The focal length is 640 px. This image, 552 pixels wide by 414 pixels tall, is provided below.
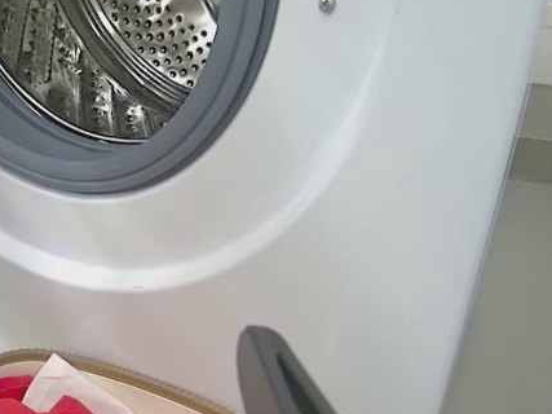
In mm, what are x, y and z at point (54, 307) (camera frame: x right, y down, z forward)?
(-207, 94, 574)

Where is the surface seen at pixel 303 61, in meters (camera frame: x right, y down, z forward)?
(0.013, -0.088, 0.423)

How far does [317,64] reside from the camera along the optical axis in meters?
0.422

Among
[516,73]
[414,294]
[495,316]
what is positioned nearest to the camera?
[516,73]

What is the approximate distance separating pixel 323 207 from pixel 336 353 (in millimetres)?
120

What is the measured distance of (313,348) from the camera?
49.4 centimetres

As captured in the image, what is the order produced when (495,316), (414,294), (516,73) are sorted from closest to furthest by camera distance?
(516,73) → (414,294) → (495,316)

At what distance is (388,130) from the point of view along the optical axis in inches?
15.98

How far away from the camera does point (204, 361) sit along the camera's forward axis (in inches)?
21.12

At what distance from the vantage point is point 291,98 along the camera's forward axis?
436mm

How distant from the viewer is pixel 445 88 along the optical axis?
1.271ft

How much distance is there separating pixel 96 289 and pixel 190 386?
12.2 cm

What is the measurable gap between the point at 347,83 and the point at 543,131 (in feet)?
3.135

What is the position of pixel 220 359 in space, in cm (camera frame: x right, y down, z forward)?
(-4.4, 12.7, 53.1)

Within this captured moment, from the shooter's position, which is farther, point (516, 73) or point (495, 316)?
point (495, 316)

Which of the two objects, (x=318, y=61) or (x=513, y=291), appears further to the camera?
(x=513, y=291)

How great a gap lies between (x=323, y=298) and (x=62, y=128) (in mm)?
290

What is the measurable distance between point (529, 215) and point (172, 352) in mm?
813

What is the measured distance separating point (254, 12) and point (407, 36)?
93mm

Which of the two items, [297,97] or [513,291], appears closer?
[297,97]

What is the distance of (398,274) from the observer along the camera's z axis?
1.460 ft

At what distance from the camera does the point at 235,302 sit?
49.6 centimetres

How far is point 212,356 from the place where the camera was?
0.532 m
